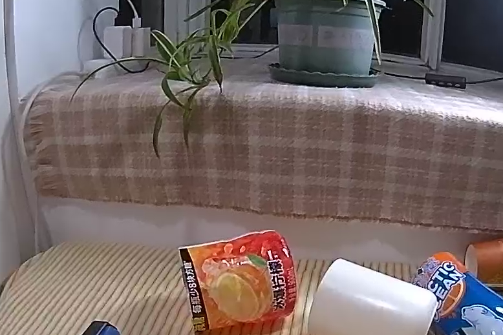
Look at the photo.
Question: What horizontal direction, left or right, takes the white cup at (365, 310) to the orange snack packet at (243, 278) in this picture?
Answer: left

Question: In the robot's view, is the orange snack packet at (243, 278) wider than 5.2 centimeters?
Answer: yes

